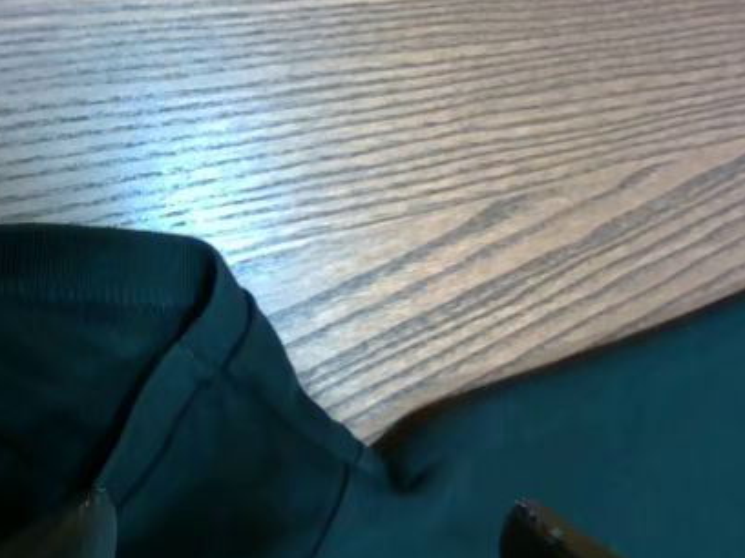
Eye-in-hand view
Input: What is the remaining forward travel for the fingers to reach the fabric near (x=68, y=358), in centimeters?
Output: 6.8 cm
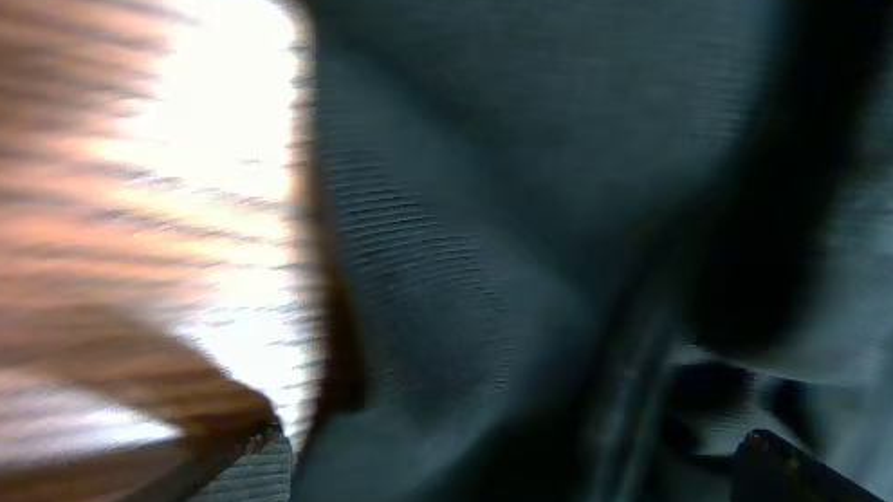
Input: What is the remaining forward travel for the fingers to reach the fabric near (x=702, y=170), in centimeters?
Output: 4.5 cm
